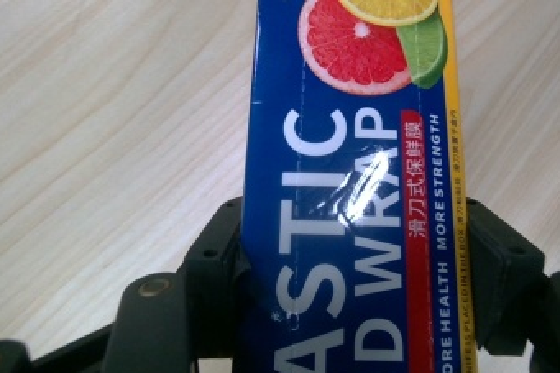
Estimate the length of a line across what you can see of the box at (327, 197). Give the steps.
Physical size: about 5.4 cm
Endpoints: (245, 197), (465, 197)
Size in the image = 465 - 245 = 220 px
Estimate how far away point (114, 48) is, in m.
0.174
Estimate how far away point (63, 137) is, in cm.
16.8
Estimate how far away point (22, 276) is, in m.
0.161
